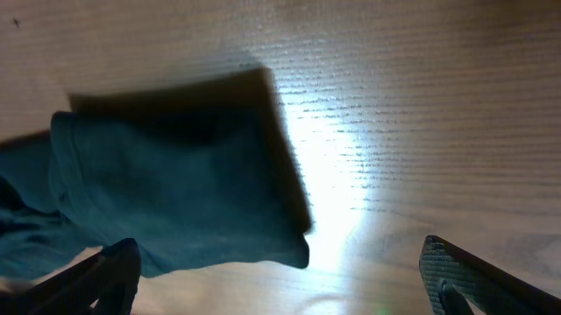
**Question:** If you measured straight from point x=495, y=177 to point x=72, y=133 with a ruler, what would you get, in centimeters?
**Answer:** 25.3 cm.

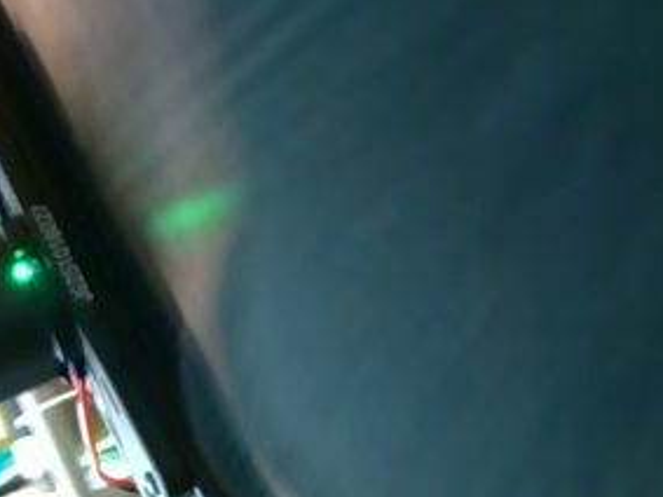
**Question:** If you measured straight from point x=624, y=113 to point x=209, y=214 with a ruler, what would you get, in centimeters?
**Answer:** 13.6 cm.

